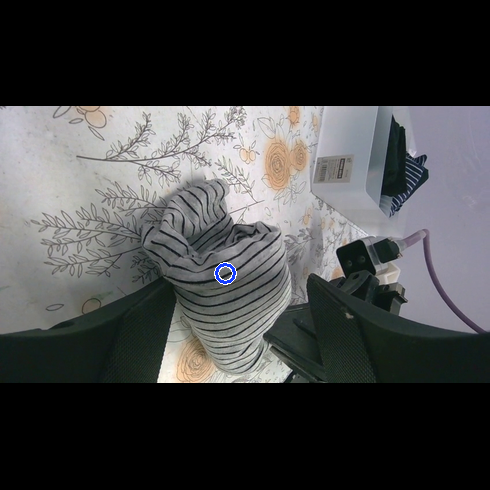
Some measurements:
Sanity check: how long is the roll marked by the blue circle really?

9.8 centimetres.

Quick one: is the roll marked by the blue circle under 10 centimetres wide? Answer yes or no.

Yes.

